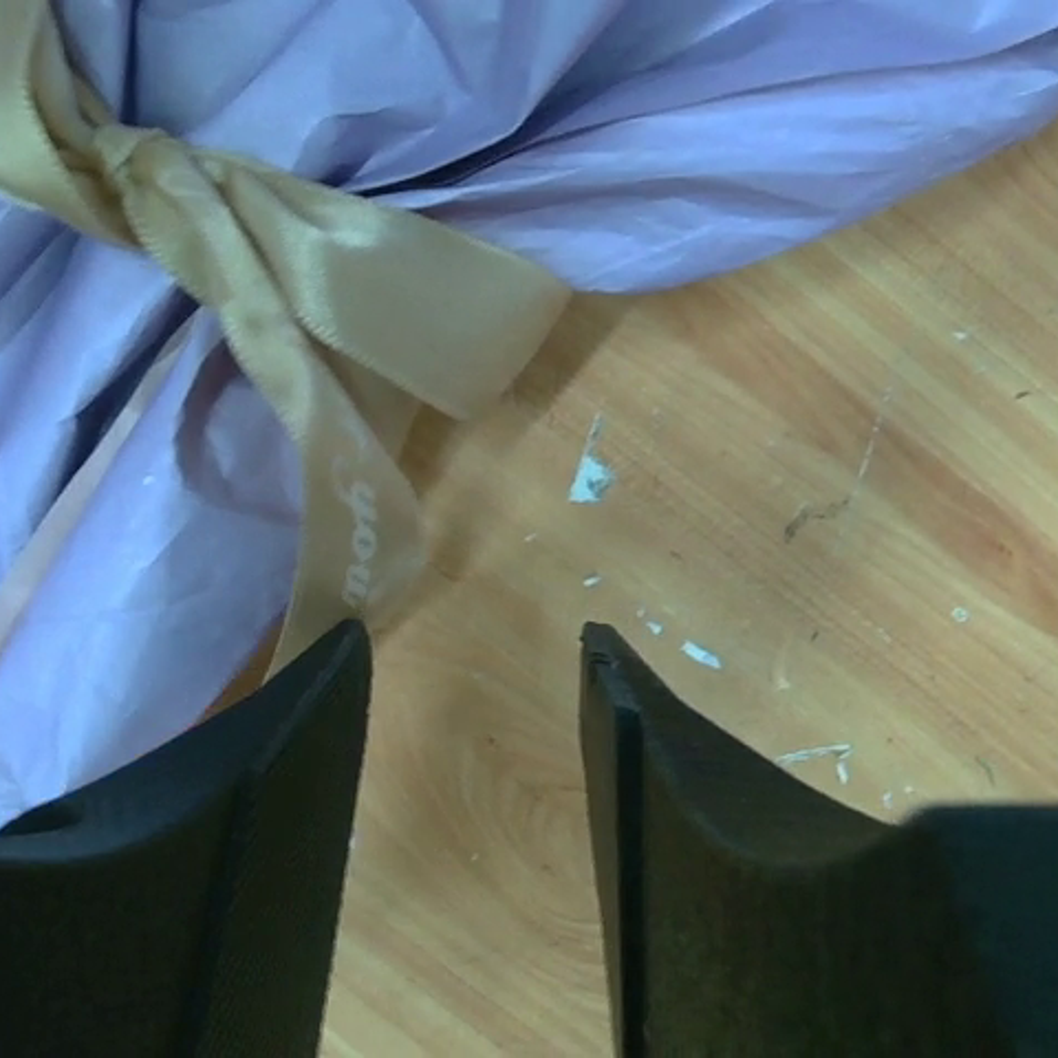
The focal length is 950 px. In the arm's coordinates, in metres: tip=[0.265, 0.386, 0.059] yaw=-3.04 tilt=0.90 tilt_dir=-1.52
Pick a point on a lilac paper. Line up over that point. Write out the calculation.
Lilac paper: pixel (642, 137)
Where the gripper would land: (472, 628)
Offset right in the picture ≈ 0.023 m
Offset up in the picture ≈ 0.073 m
Picture right, in the arm's axes = (cos(yaw), sin(yaw)) = (cos(-3.04), sin(-3.04)) = (-0.995, -0.101)
Picture up, in the arm's axes = (-sin(yaw), cos(yaw)) = (0.101, -0.995)
Move = offset right × picture right + offset up × picture up = 0.023 × (-0.995, -0.101) + 0.073 × (0.101, -0.995) = (-0.016, -0.075) m
Target = tip + move = (0.265, 0.386) + (-0.016, -0.075) = (0.249, 0.311) m
Length of the move = √((-0.016)² + (-0.075)²) = 0.077 m
Lined up before moving (within 0.02 m)? 0.077 ≥ 0.02, so no
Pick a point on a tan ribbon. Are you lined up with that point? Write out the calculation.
Tan ribbon: pixel (382, 314)
Where the gripper would land: (472, 628)
Offset right in the picture ≈ -0.013 m
Offset up in the picture ≈ 0.048 m
Picture right, in the arm's axes = (cos(yaw), sin(yaw)) = (cos(-3.04), sin(-3.04)) = (-0.995, -0.101)
Picture up, in the arm's axes = (-sin(yaw), cos(yaw)) = (0.101, -0.995)
Move = offset right × picture right + offset up × picture up = -0.013 × (-0.995, -0.101) + 0.048 × (0.101, -0.995) = (0.018, -0.046) m
Target = tip + move = (0.265, 0.386) + (0.018, -0.046) = (0.283, 0.340) m
Length of the move = √(0.018² + (-0.046)²) = 0.049 m
Lined up (within 0.02 m)? 0.049 ≥ 0.02, so no
